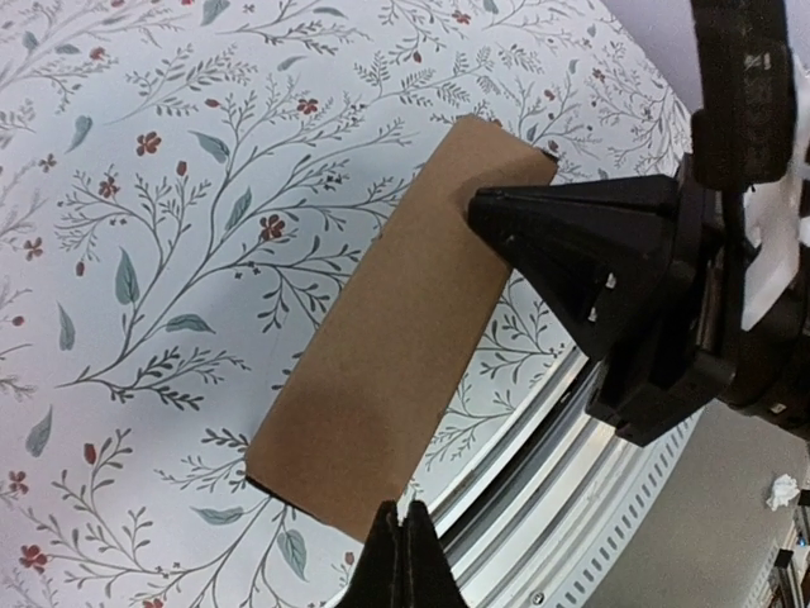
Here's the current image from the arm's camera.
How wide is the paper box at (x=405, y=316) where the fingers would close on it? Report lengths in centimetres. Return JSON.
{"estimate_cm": 5.3}

